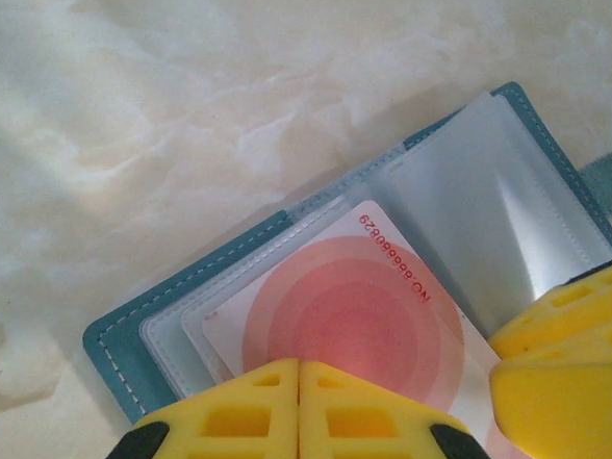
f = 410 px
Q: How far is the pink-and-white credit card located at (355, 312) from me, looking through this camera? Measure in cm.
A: Its depth is about 10.4 cm.
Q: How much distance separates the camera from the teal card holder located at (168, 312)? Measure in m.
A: Looks like 0.097 m.
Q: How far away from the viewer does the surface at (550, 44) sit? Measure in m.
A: The camera is 0.167 m from the surface at (550, 44).
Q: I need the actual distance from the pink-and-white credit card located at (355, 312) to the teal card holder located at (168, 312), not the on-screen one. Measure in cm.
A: My estimate is 4.6 cm.
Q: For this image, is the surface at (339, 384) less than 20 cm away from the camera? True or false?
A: true
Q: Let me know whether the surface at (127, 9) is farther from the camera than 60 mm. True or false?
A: true
